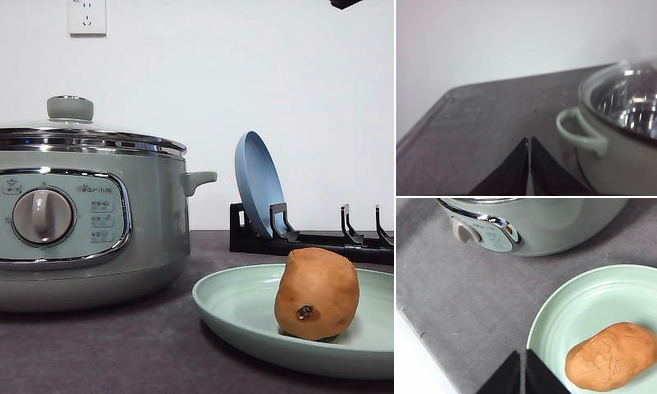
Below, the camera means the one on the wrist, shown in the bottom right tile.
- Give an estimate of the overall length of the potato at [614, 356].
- I'd put the potato at [614, 356] at 89 mm.
